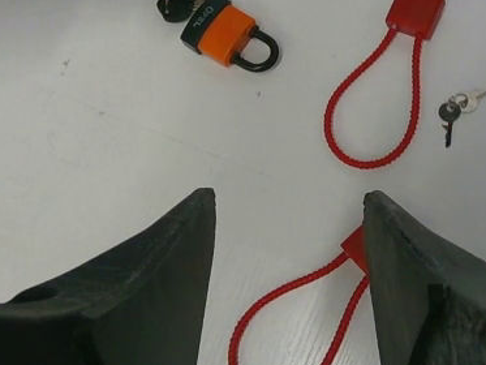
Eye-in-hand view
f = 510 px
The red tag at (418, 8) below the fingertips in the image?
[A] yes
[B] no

B

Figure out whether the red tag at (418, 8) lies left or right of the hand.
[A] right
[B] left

A

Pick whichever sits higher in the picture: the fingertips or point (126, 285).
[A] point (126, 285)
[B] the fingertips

B

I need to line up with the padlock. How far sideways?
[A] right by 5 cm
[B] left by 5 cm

B

